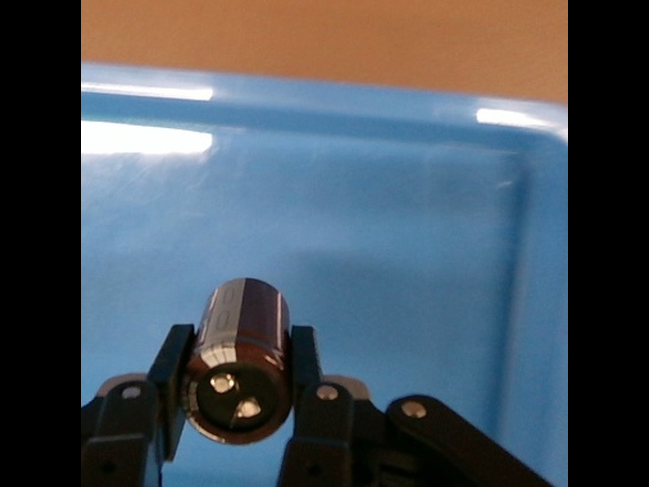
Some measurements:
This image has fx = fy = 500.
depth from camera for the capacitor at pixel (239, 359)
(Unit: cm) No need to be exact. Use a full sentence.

The capacitor at pixel (239, 359) appears at a camera distance of 13 centimeters.

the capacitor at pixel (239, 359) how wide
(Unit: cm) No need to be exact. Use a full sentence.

The real width of the capacitor at pixel (239, 359) is roughly 3 centimeters.

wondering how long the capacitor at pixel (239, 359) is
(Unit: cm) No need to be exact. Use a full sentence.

The length of the capacitor at pixel (239, 359) is about 5 centimeters.

